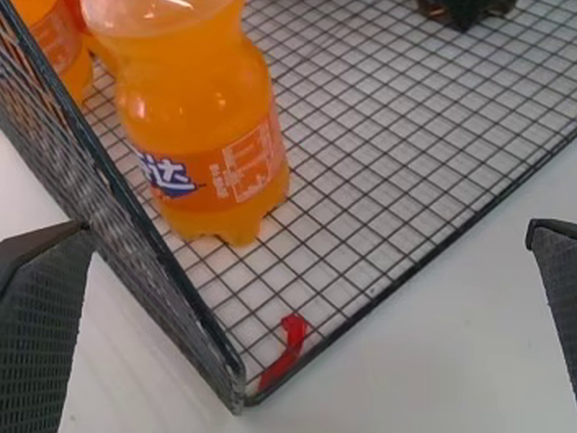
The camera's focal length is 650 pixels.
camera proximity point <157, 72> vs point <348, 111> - point <157, 72>
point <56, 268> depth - 9 centimetres
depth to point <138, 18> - 20 centimetres
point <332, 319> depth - 26 centimetres
